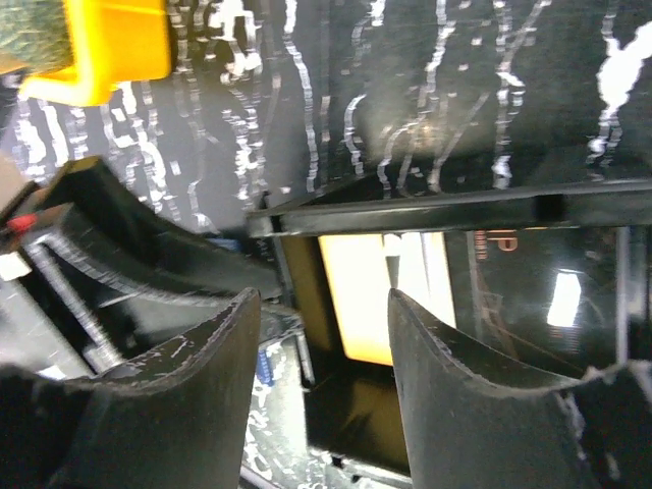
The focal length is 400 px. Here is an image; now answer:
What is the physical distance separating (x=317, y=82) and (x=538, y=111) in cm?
10.7

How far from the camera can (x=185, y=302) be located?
6.69 inches

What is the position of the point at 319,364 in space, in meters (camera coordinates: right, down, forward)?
(-0.006, 0.064, 0.221)

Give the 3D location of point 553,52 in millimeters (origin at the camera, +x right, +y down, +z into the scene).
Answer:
(84, -74, 149)

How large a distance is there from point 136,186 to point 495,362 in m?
0.323

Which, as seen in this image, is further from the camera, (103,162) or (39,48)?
(39,48)

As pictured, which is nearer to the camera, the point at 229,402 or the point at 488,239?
the point at 229,402

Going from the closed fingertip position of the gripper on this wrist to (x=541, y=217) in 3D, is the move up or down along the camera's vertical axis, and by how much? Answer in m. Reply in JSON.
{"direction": "up", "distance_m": 0.027}

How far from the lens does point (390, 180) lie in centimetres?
20.4

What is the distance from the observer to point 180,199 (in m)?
0.302

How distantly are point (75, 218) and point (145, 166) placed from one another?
0.183m

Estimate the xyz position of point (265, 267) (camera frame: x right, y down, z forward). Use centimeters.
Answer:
(-3.7, 1.1, 22.7)

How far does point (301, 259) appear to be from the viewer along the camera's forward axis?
20.7cm

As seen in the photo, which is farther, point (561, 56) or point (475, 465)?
point (561, 56)

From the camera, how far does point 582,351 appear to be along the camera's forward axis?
180 mm

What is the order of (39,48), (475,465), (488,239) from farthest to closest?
(39,48)
(488,239)
(475,465)

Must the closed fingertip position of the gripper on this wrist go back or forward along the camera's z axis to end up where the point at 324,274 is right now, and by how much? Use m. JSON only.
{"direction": "forward", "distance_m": 0.070}

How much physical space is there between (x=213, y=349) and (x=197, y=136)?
0.214 m

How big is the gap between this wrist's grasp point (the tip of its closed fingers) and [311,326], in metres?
0.070

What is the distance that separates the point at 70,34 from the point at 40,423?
244 millimetres

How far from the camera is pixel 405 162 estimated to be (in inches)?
7.70

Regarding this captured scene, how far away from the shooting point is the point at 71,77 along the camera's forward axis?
0.224m

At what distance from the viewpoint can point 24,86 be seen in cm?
24.2

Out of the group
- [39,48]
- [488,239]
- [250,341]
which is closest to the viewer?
[250,341]

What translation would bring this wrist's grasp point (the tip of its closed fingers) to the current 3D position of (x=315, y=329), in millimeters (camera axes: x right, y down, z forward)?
(-6, 24, 67)

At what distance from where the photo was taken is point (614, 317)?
6.63 inches

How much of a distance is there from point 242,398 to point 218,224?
0.191 meters
